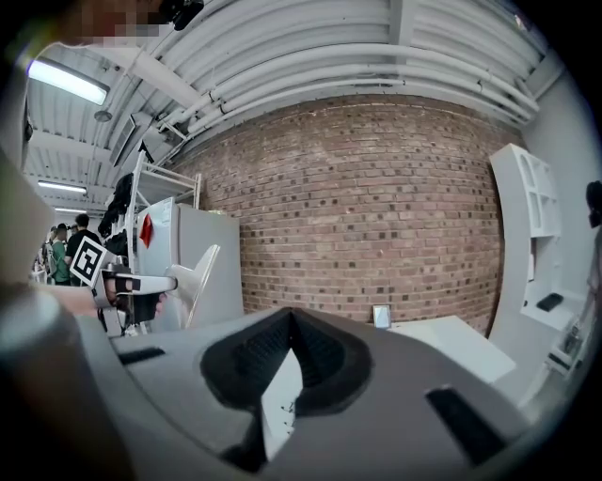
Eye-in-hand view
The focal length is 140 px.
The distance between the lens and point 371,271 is 83 cm.
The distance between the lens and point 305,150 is 95 cm.
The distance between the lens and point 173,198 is 51 cm.
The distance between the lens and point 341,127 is 87 cm.
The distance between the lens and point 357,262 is 85 cm.
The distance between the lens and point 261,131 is 105 cm.
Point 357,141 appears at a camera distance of 84 cm.
